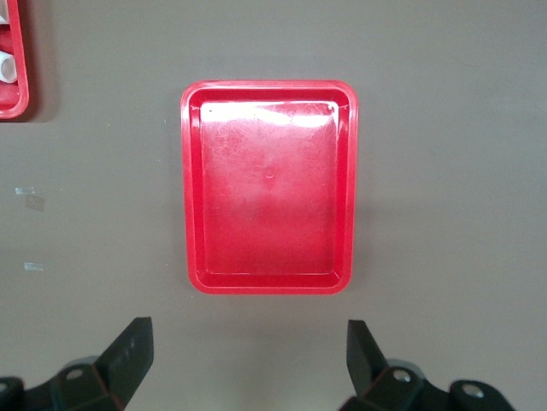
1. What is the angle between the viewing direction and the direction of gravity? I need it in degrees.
10
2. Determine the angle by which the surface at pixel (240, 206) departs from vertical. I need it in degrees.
90
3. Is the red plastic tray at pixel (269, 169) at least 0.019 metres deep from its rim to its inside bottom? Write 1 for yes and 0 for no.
1
